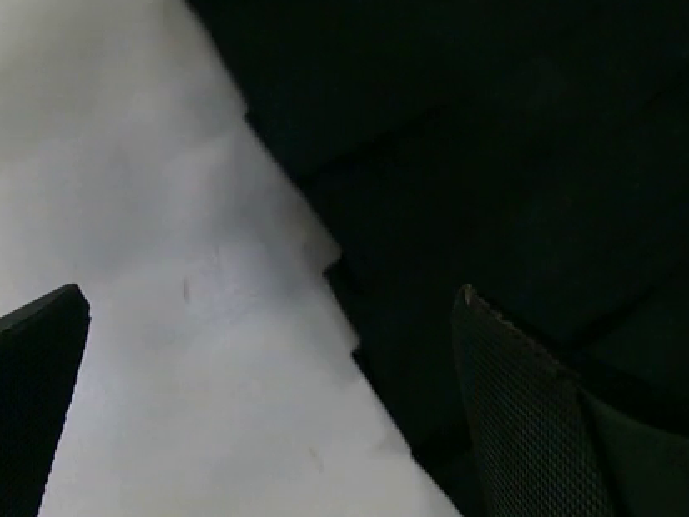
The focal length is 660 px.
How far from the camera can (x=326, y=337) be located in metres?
0.28

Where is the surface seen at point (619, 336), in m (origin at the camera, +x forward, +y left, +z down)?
(0.345, -0.139, 0.039)

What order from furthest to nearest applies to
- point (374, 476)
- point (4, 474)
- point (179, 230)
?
point (374, 476)
point (179, 230)
point (4, 474)

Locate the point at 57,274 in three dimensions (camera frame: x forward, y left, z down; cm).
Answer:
(22.5, 10.2, 0.6)

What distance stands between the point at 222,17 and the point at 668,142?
217 millimetres

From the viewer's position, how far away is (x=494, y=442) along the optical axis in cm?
12.1

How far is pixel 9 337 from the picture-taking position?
10.6 centimetres

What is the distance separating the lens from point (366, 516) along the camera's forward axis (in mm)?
322

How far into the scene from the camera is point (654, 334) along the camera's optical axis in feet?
1.17

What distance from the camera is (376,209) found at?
0.27m

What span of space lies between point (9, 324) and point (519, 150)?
0.734 ft

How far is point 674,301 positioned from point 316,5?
0.812ft

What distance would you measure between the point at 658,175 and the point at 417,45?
0.482 feet

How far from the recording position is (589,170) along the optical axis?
30.2cm

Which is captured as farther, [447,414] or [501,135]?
[447,414]

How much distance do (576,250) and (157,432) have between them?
8.01 inches

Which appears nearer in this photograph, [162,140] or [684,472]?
[684,472]

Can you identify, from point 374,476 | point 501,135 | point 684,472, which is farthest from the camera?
point 374,476

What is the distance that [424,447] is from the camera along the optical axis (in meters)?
0.32

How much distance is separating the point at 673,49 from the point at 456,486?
228 mm

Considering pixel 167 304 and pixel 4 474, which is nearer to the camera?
pixel 4 474

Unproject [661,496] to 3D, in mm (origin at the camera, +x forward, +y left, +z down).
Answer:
(68, -31, 23)

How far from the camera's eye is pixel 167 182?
0.23m
